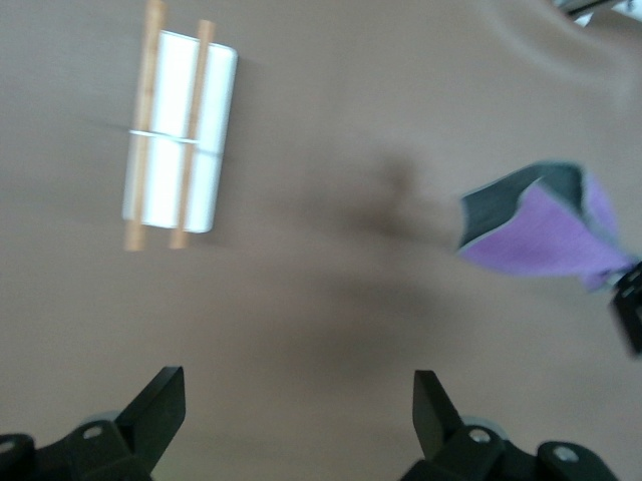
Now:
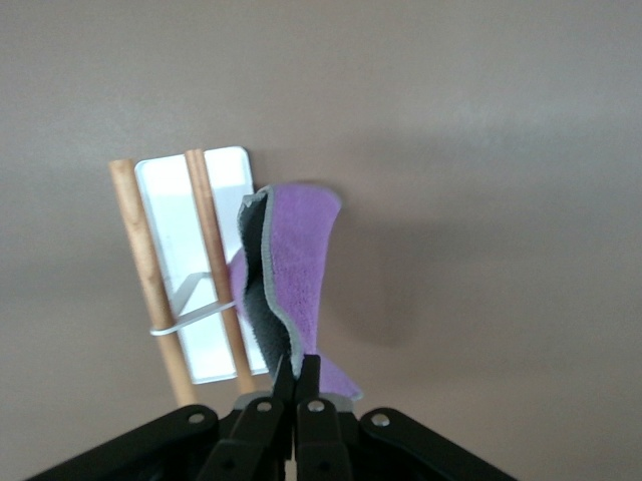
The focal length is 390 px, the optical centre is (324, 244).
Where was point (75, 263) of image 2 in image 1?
[66, 84]
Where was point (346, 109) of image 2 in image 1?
[318, 57]
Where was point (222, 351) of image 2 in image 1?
[160, 202]
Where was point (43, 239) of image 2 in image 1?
[46, 54]
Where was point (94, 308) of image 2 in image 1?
[67, 128]
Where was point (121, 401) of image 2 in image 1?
[58, 216]
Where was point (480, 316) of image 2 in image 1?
[363, 248]
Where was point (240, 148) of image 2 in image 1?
[235, 51]
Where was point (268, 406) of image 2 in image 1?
on the gripper
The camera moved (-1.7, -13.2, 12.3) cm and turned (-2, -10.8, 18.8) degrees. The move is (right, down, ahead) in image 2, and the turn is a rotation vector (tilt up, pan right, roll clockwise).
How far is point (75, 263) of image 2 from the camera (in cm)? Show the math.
Match in image 1: (66, 84)
Lens distortion: small
With the camera's turn undone = (66, 84) rotated by (2, 10.8, -18.8) degrees = (123, 158)
Shift in y = 158 - 263 = -105 px
Pixels from centre = 158 - 244 = -86 px
Depth = (focal length * move down - pixels from centre * move ahead) / shift = (390 * (-13.2) - (-86) * 12.3) / (-105) = (-5148 - (-1057.8)) / (-105) = -4090.2 / (-105) = 39.0 cm
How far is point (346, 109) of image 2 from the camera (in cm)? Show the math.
Match in image 1: (318, 57)
Lens distortion: small
With the camera's turn undone = (318, 57) rotated by (2, 10.8, -18.8) degrees = (328, 40)
Shift in y = 40 - 109 = -69 px
Pixels from centre = 40 - 244 = -204 px
Depth = (focal length * move down - pixels from centre * move ahead) / shift = (390 * (-13.2) - (-204) * 12.3) / (-69) = (-5148 - (-2509.2)) / (-69) = -2638.8 / (-69) = 38.2 cm
